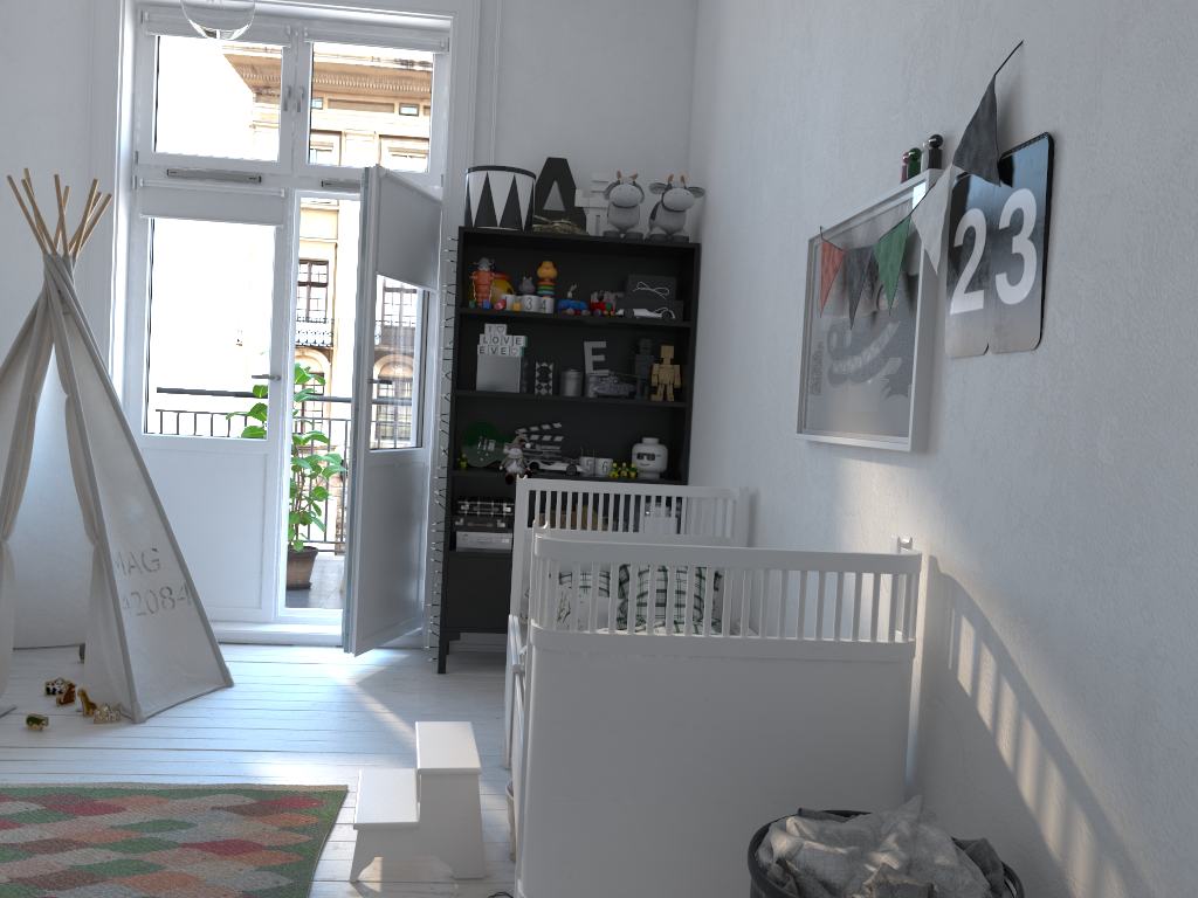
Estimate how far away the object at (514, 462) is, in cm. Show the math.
Endpoints: (517, 435), (521, 478)
Real size ~ 16.5 cm
Size in pixels = sqrt((521 - 517)**2 + (478 - 435)**2) = 43 px
Focal length ~ 1040 px
Distance = focal length * real size / size in pixels = 1040 * 16.5 / 43 = 399.1 cm
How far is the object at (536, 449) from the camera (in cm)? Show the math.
Endpoints: (511, 446), (562, 446)
Real size ~ 20.6 cm
Size in pixels = 562 - 511 = 51 px
Distance = focal length * real size / size in pixels = 1040 * 20.6 / 51 = 420.1 cm
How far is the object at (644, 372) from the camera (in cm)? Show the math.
Endpoints: (648, 337), (638, 400)
Real size ~ 25.1 cm
Size in pixels = sqrt((648 - 638)**2 + (400 - 337)**2) = 64 px
Distance = focal length * real size / size in pixels = 1040 * 25.1 / 64 = 407.9 cm
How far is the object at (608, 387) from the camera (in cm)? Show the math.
Endpoints: (582, 386), (645, 387)
Real size ~ 24.8 cm
Size in pixels = sqrt((645 - 582)**2 + (387 - 386)**2) = 63 px
Distance = focal length * real size / size in pixels = 1040 * 24.8 / 63 = 409.4 cm
